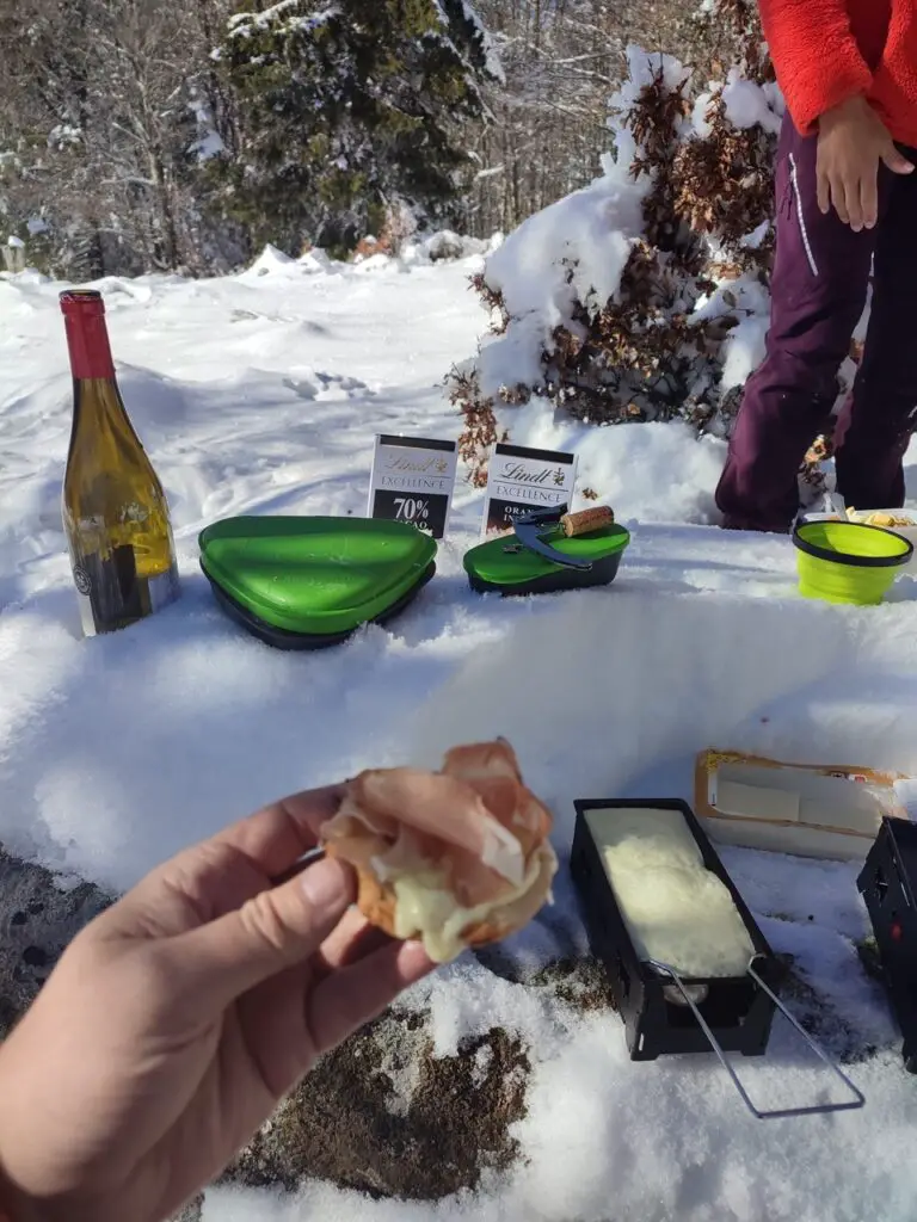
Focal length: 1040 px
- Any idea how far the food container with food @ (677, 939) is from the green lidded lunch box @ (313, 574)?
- 36.5 centimeters
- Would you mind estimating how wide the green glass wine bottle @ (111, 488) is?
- 7.2 centimeters
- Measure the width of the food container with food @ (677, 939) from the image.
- 9.2 centimeters
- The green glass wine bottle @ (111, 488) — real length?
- 25.0 centimeters
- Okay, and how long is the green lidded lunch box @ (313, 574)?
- 17.2 centimeters
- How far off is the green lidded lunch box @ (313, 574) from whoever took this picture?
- 77.8 centimeters
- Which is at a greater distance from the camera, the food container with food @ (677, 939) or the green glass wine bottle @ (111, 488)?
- the green glass wine bottle
